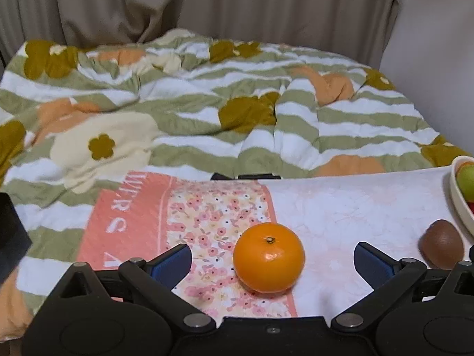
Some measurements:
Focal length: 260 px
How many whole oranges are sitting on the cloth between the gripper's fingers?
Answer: One
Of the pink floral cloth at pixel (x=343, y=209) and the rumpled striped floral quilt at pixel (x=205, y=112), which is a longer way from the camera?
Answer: The rumpled striped floral quilt lies farther out.
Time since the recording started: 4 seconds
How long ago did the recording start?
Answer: 4 seconds
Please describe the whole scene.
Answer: A round orange fruit sits on a pink and white floral cloth, with the dark fingers of a gripper in front of it. A brown, rounded object and part of a bowl are at the right edge. Behind them is a rumpled quilt with green and white stripes and large flowers, with curtains at the back.
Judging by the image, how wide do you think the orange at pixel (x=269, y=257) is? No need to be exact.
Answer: 6 cm, roughly.
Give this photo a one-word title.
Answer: Citrus
